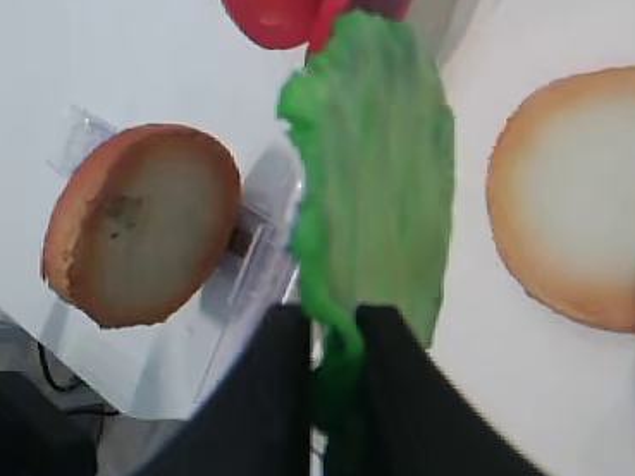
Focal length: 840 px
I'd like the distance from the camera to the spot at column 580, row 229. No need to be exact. 30 cm.
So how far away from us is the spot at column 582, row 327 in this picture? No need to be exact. 32 cm.
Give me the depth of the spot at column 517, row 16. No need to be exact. 34 cm.
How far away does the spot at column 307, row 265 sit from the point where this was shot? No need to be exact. 12 cm.
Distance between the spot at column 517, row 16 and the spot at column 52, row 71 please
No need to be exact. 28 cm.
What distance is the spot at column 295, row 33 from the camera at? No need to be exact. 35 cm.
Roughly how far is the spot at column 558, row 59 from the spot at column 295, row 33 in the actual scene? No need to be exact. 11 cm.
